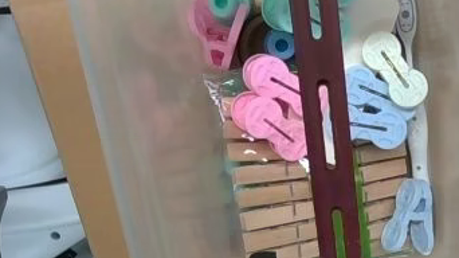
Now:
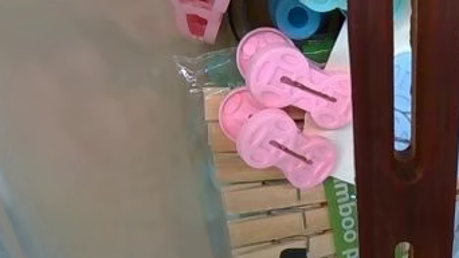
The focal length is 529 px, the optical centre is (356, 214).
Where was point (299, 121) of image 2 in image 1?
[284, 110]
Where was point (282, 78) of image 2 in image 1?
[271, 78]
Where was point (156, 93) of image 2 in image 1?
[188, 108]
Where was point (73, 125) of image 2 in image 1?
[130, 133]
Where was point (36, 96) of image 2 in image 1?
[107, 113]
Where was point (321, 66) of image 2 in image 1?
[297, 74]
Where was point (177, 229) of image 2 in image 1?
[199, 213]
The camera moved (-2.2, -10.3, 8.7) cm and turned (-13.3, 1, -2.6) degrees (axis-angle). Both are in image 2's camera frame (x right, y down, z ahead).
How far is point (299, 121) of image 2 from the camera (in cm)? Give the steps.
In image 1: (284, 110)
Lens distortion: small
Corrected for the turn = (284, 110) rotated by (13.3, -1, 2.6) degrees = (277, -30)
Shift in y = -30 − 121 = -151 px
Pixels from centre = -30 − 214 = -244 px
Depth = (focal length × move down − pixels from centre × move ahead) / shift = (529 × (-10.3) − (-244) × 8.7) / (-151) = (-5448.7 − (-2122.8)) / (-151) = -3325.9 / (-151) = 22.0 cm
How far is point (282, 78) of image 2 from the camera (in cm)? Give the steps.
In image 1: (271, 78)
Lens distortion: small
Corrected for the turn = (271, 78) rotated by (13.3, -1, 2.6) degrees = (263, -69)
Shift in y = -69 − 78 = -147 px
Pixels from centre = -69 − 214 = -283 px
Depth = (focal length × move down − pixels from centre × move ahead) / shift = (529 × (-10.3) − (-283) × 8.7) / (-147) = (-5448.7 − (-2462.1)) / (-147) = -2986.6 / (-147) = 20.3 cm
